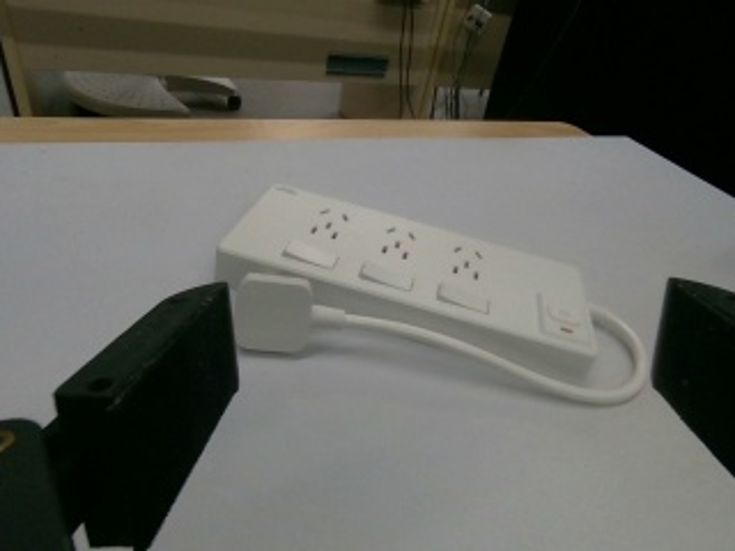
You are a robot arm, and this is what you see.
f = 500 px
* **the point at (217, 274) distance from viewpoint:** 28 centimetres.
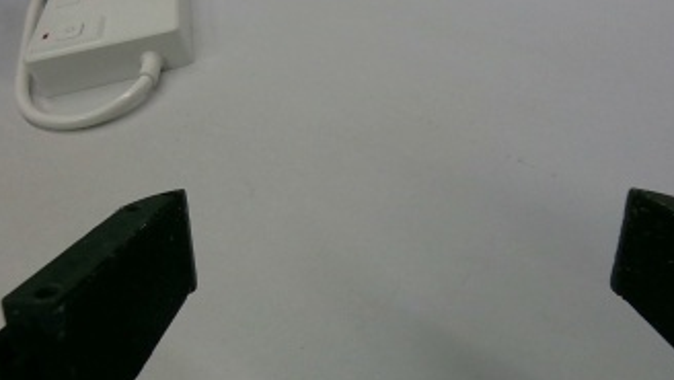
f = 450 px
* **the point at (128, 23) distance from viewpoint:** 26 centimetres.
